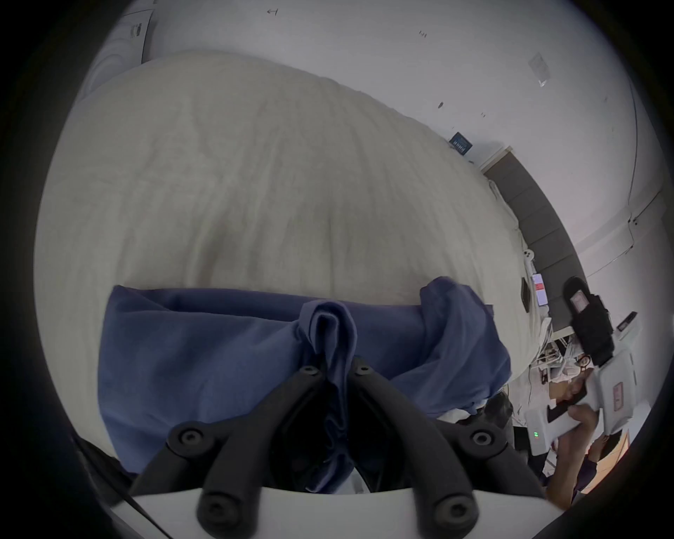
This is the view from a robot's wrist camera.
Input: In this image, which is closer: point 361,281 or point 497,234?
Output: Point 361,281
Input: If I'm looking through this camera, how far away is point 294,184?
Output: Approx. 7.7 inches
Input: Estimate, in the real 3D scene, the distance from point 294,184 to point 361,281.
Output: Approx. 4.8 inches
